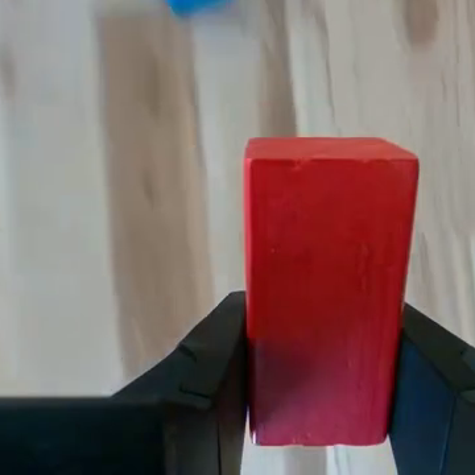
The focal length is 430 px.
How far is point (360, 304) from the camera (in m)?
0.078
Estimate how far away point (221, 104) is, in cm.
19.8
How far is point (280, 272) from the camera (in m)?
0.076
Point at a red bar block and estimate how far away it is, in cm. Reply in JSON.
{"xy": [330, 190], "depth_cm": 7.2}
